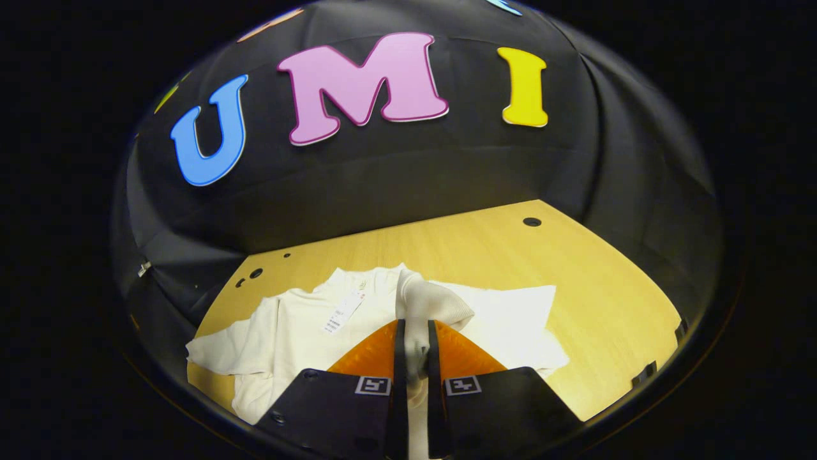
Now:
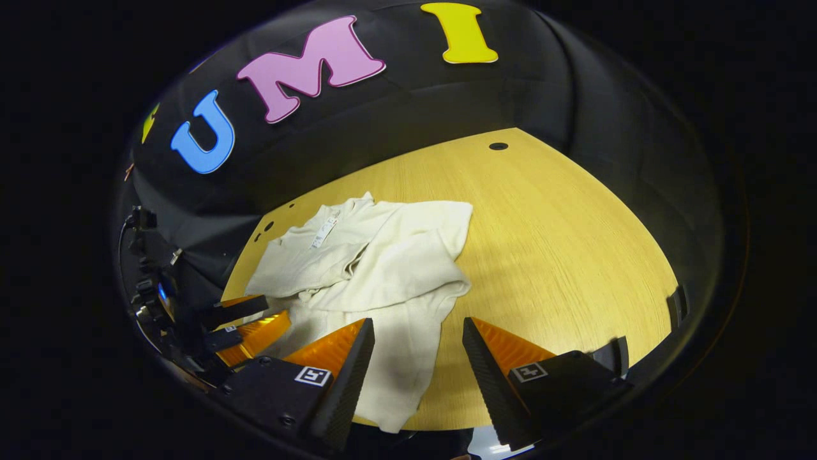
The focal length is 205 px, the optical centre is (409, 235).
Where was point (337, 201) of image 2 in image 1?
[357, 266]
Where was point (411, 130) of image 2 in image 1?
[447, 193]
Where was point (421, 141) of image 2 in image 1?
[453, 207]
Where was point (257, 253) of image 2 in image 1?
[243, 304]
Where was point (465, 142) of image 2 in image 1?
[496, 213]
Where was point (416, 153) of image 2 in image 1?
[445, 219]
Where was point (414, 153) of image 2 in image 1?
[443, 218]
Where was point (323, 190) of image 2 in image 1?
[332, 245]
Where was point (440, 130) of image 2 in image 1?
[474, 197]
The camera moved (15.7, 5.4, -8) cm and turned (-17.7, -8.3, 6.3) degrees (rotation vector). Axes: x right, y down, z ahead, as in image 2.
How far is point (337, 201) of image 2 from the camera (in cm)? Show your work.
In image 1: (357, 266)
Lens distortion: small
Without the rotation = (357, 266) rotated by (17.7, 8.3, -6.3) degrees = (388, 206)
Shift in x = 388 − 337 = 51 px
Pixels from centre = 388 − 409 = -21 px
Depth = (focal length × move right − pixels from centre × move ahead) ÷ shift = (205 × 15.7 − (-21) × (-8)) ÷ 51 = (3218.5 − 168) ÷ 51 = 3050.5 ÷ 51 = 59.8 cm
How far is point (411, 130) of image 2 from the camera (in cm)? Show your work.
In image 1: (447, 193)
Lens distortion: too large to triangulate
Estimated depth ≈ 56.4 cm
